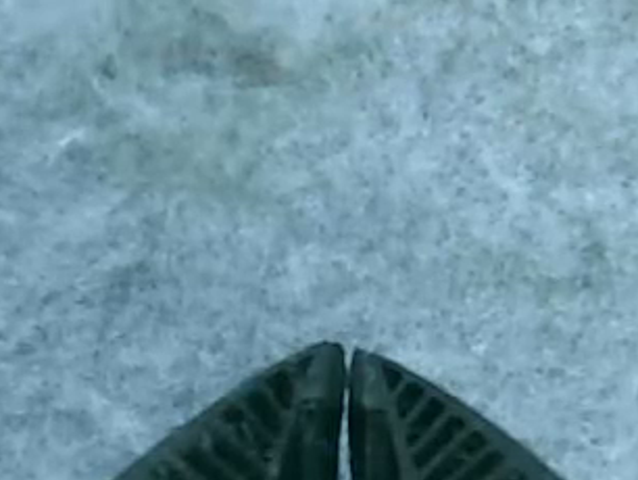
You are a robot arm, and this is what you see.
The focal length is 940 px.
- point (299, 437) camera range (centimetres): 10.9
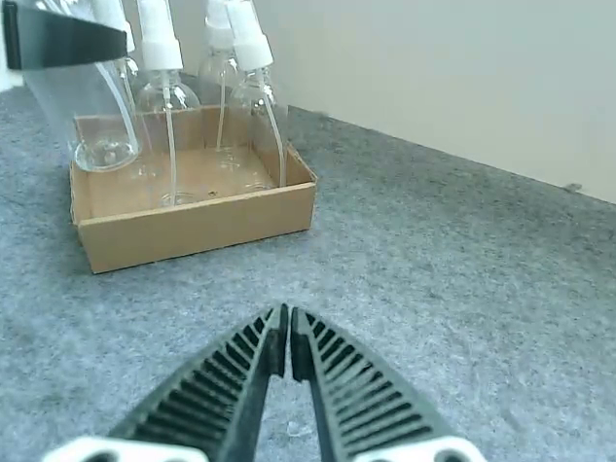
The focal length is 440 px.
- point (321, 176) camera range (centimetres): 39.7
